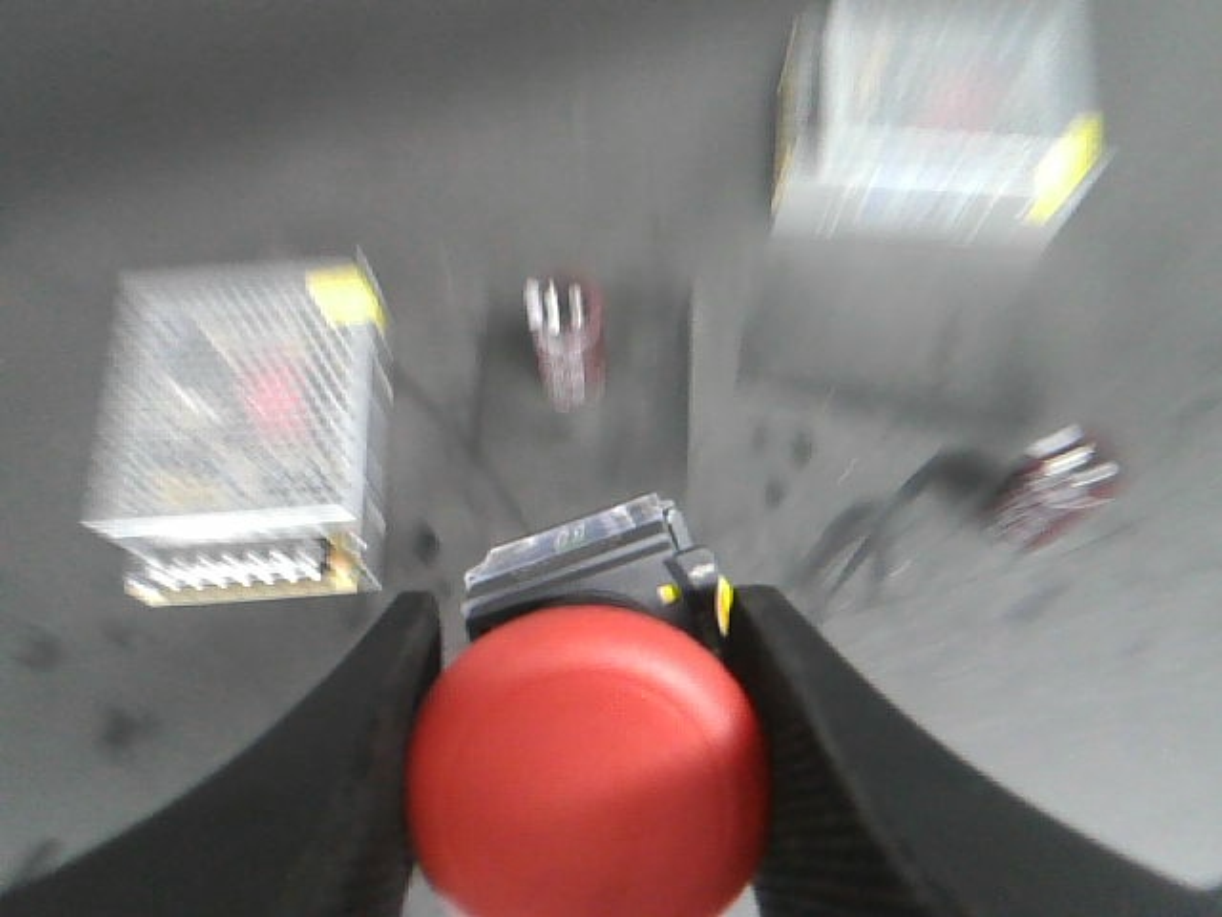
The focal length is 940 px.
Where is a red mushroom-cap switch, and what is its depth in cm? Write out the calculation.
Pixel: (587, 772)
Opposite edges: (409, 761), (764, 761)
Size in pixels = 764 − 409 = 355 px
Actual size ≈ 3.6 cm
Depth = focal length × actual size ÷ size in pixels = 940 × 3.6 ÷ 355 = 9.5 cm
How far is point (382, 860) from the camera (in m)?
0.083
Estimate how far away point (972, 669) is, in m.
0.356
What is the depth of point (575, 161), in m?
0.491
